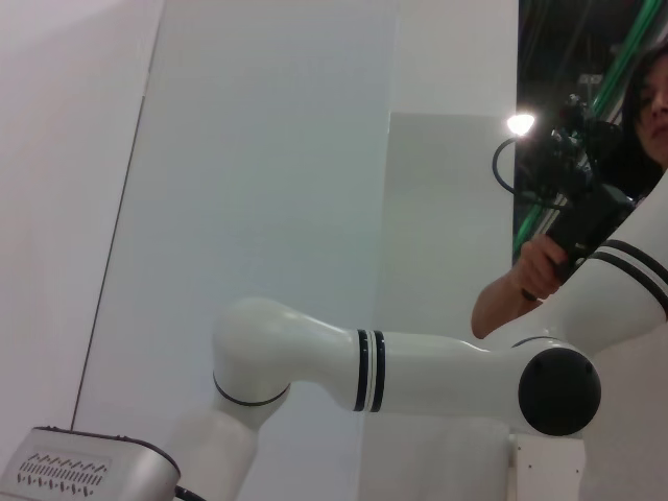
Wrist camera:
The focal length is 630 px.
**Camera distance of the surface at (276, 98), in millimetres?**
1021

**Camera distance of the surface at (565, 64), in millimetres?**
4601

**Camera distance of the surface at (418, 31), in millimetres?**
2153

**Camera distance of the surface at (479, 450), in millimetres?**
1796

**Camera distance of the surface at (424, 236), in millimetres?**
1945

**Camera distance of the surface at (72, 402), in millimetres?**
867

